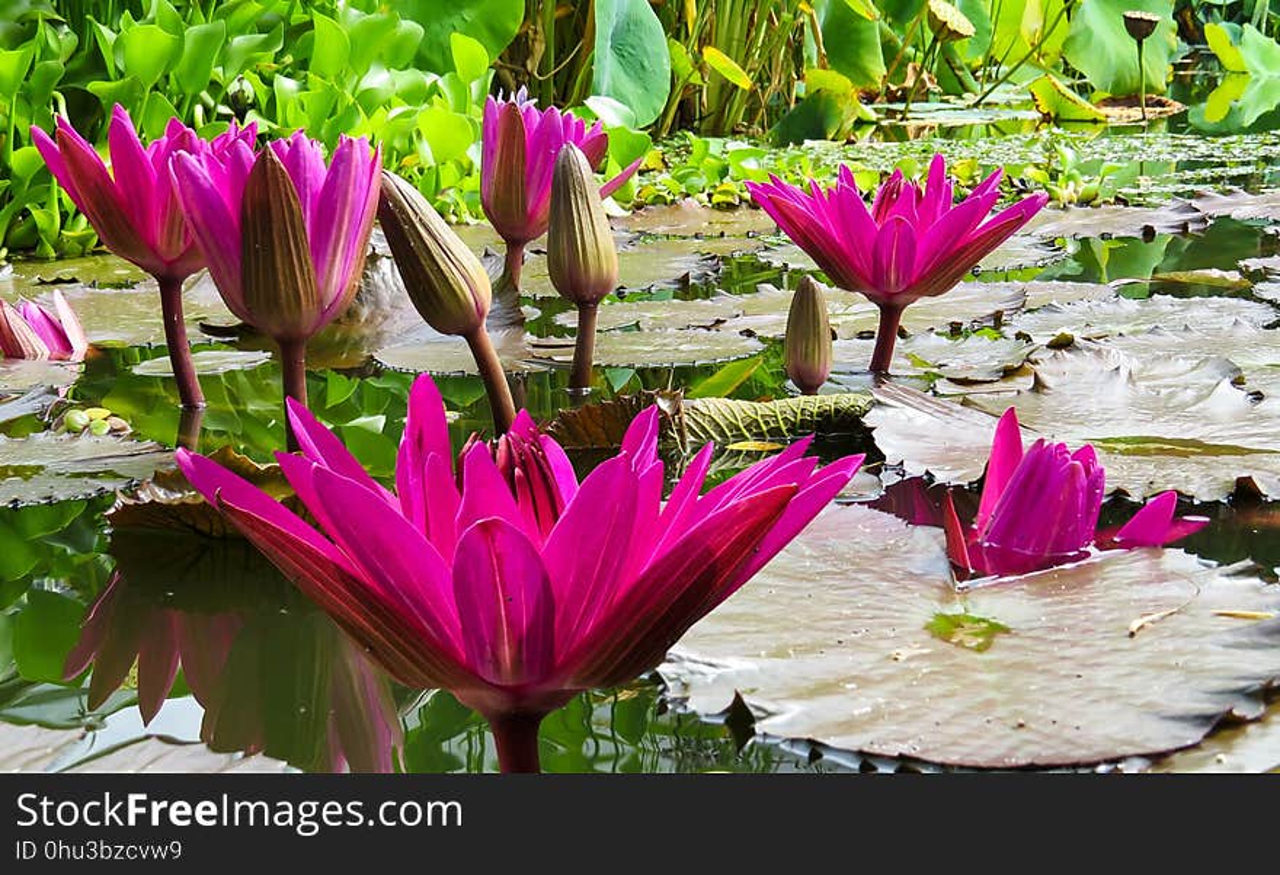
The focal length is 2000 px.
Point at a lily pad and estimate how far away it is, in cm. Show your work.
Pixel: (867, 314)
Endpoints: (719, 329), (1024, 300)
Apparent size = √((1024 - 719)² + (329 - 300)²) = 306 px
Actual size ≈ 16.8 cm
Distance = focal length × actual size / apparent size = 2000 × 16.8 / 306 = 109.8 cm
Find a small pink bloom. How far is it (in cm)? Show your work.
Pixel: (1048, 509)
Endpoints: (943, 509), (1208, 521)
Apparent size = √((1208 - 943)² + (521 - 509)²) = 265 px
Actual size ≈ 8.3 cm
Distance = focal length × actual size / apparent size = 2000 × 8.3 / 265 = 62.6 cm
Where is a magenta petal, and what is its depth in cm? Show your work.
Pixel: (504, 605)
Endpoints: (486, 519), (520, 682)
Apparent size = √((520 - 486)² + (682 - 519)²) = 167 px
Actual size ≈ 3.8 cm
Distance = focal length × actual size / apparent size = 2000 × 3.8 / 167 = 45.5 cm
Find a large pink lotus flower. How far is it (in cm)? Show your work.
Pixel: (521, 555)
Endpoints: (189, 480), (771, 555)
Apparent size = √((771 - 189)² + (555 - 480)²) = 587 px
Actual size ≈ 13.8 cm
Distance = focal length × actual size / apparent size = 2000 × 13.8 / 587 = 47.0 cm
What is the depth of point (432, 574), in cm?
46.1
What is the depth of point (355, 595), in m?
0.47
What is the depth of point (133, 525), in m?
0.69
